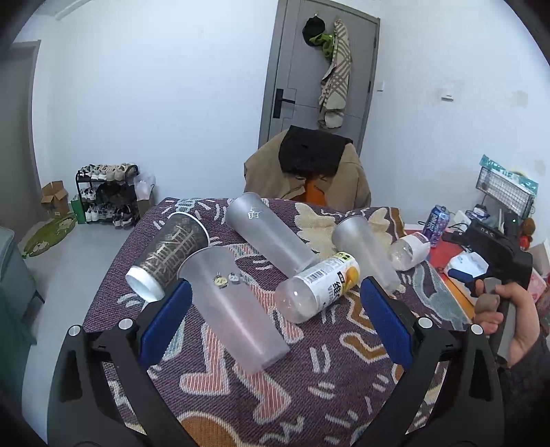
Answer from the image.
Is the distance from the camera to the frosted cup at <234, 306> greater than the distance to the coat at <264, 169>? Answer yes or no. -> no
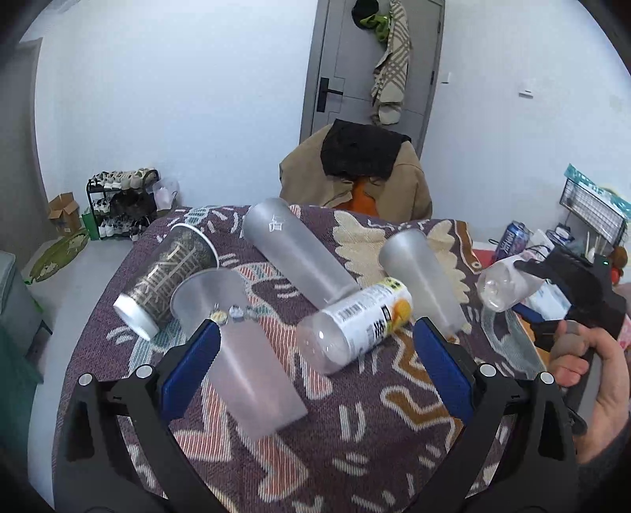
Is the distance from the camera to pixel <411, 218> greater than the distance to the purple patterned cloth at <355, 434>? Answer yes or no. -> yes
